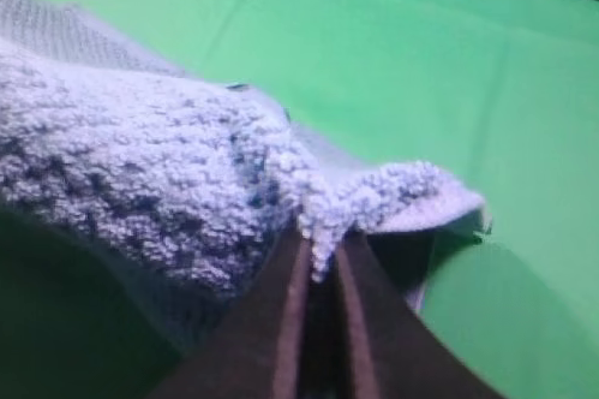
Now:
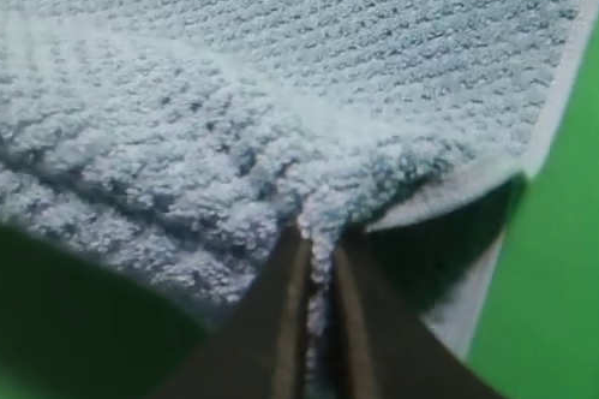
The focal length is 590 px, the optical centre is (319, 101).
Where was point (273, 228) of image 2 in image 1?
moved
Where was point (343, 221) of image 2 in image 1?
moved
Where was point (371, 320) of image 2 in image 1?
on the gripper
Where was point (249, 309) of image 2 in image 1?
on the gripper
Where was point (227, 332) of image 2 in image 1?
on the gripper
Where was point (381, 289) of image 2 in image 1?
on the gripper
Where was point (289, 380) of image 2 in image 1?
on the gripper
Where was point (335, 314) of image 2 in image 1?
on the gripper
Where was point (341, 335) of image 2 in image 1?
on the gripper
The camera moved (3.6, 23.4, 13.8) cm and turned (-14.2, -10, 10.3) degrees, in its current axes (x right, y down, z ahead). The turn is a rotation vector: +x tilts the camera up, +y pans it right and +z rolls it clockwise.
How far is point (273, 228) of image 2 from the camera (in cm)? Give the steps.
Match in image 1: it moved, so can't triangulate
Estimated depth ≈ 12.1 cm
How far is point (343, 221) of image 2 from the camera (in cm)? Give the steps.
Match in image 1: it moved, so can't triangulate
Estimated depth ≈ 11.2 cm
